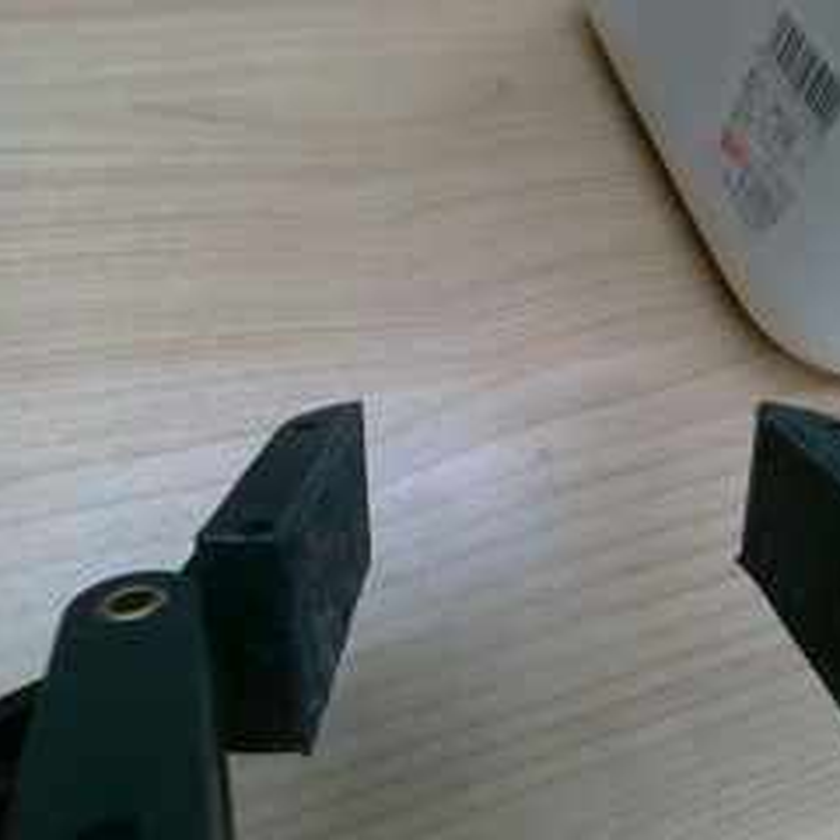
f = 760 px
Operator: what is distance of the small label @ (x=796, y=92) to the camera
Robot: It's 137 mm away.
